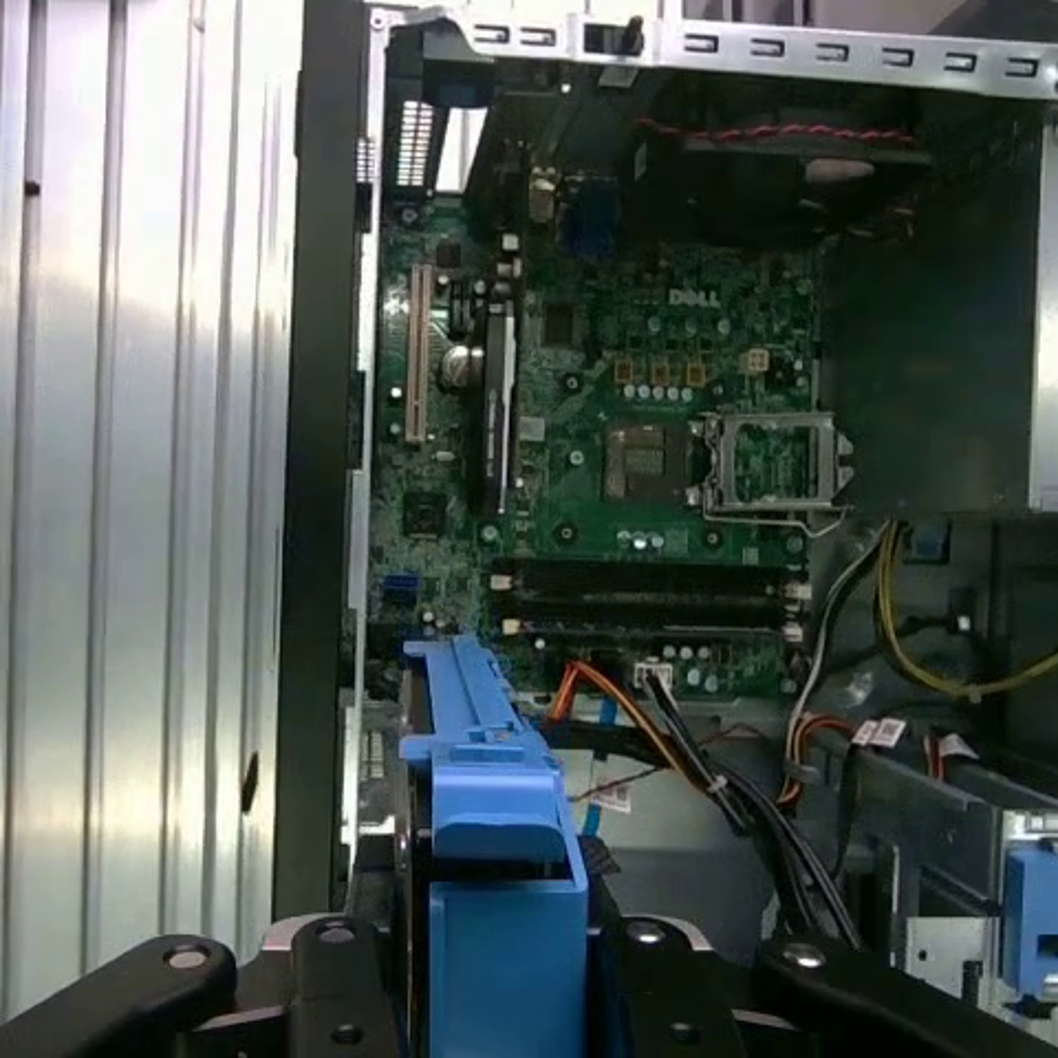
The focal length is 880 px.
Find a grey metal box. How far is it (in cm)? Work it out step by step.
Position in the image: (975, 331)
Edge pixels: (976, 146), (976, 512)
Span in the image = 512 − 146 = 366 px
Actual span ≈ 14.1 cm
Distance = focal length × actual span / span in the image = 880 × 14.1 / 366 = 33.9 cm
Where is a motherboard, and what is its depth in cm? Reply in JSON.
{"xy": [596, 457], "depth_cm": 43.9}
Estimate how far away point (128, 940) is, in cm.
44.6
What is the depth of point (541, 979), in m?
0.122
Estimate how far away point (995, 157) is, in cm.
32.5
